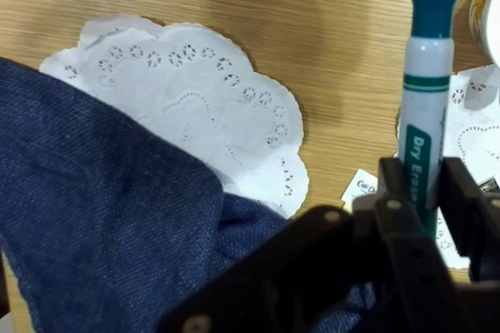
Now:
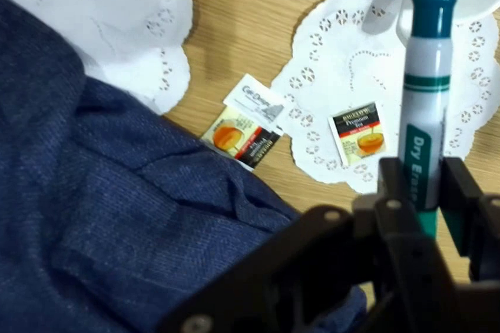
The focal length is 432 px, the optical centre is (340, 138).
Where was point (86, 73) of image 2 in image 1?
[225, 190]
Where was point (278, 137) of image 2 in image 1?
hidden
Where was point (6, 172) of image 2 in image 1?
[170, 284]
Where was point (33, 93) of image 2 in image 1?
[186, 214]
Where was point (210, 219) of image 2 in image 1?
[343, 317]
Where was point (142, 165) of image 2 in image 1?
hidden
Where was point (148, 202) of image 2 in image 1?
hidden
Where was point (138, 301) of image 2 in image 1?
out of view
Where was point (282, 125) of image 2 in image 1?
hidden
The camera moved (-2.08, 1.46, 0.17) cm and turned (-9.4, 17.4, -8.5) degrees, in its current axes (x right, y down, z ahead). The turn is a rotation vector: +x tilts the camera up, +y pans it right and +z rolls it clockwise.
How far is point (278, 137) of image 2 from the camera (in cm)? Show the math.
Same point in image 1: hidden, so can't triangulate
Depth ≈ 44.1 cm
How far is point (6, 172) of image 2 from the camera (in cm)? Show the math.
Same point in image 1: (170, 284)
Lens distortion: small
Corrected for the turn = (170, 284) rotated by (9.4, -17.4, 8.5) degrees = (-16, 188)
Parallax in x = -16 - 6 = -22 px
Pixels from centre = -16 - 340 = -356 px
Depth = (focal length * move right - pixels from centre * move ahead) / parallax = (432 * (-2.08) - (-356) * 0.17) / (-22) = (-898.56 - (-60.52)) / (-22) = -838.04 / (-22) = 38.1 cm
